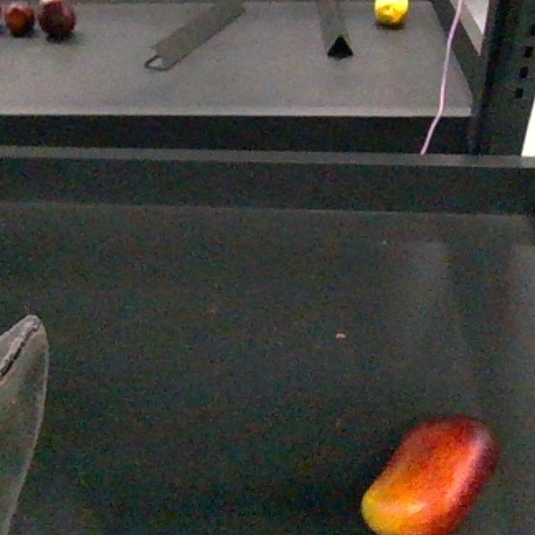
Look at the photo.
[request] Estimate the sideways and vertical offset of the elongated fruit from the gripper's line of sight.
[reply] Go 10.7 cm to the right and 33.1 cm down.
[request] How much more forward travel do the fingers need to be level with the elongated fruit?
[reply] 22.1 cm more.
